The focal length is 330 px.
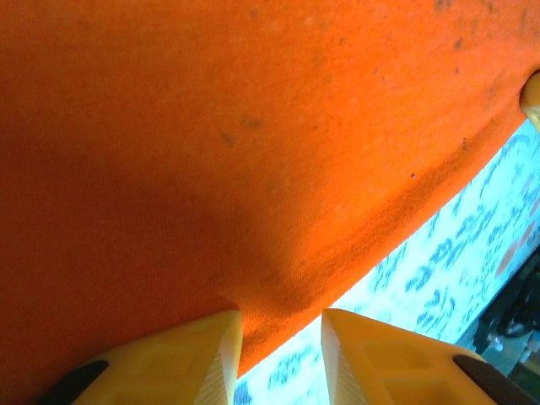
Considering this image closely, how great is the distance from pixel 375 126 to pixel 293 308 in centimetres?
6.2

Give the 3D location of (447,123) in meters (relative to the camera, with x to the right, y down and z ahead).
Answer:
(0.067, -0.030, 0.125)

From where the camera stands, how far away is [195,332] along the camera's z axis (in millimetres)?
76

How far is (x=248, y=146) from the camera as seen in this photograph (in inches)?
2.98

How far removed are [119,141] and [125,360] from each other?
42 millimetres

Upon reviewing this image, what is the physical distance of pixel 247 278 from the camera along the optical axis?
8.9 cm

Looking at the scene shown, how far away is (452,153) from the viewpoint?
137 mm

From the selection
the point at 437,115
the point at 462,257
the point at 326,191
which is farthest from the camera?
the point at 462,257

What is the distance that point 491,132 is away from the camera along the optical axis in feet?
0.51

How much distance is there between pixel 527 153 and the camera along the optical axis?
0.22m

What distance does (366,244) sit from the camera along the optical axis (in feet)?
0.39

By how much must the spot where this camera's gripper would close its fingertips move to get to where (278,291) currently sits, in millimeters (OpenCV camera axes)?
(0, -8, 4)

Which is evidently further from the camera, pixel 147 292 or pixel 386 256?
pixel 386 256

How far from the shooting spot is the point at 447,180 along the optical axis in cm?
14.4

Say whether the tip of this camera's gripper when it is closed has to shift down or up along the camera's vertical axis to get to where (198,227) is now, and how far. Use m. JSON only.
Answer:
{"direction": "up", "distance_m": 0.029}

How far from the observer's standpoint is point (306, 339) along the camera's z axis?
12.8 cm

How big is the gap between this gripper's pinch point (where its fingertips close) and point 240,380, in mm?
34

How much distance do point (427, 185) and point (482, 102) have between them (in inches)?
1.68

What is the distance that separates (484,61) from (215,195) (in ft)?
0.39

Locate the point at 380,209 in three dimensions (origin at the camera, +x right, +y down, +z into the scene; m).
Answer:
(0.040, 0.002, 0.122)

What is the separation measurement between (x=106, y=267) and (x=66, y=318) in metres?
0.01

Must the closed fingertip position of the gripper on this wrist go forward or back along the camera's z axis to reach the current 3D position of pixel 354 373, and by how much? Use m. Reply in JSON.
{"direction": "back", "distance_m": 0.034}

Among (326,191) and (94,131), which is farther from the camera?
(326,191)

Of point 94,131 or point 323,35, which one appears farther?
point 323,35

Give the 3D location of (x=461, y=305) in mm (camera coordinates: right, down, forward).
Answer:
(153, 83, 264)

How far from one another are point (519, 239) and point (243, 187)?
0.33 m

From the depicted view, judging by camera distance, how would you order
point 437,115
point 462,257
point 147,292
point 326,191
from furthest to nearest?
1. point 462,257
2. point 437,115
3. point 326,191
4. point 147,292
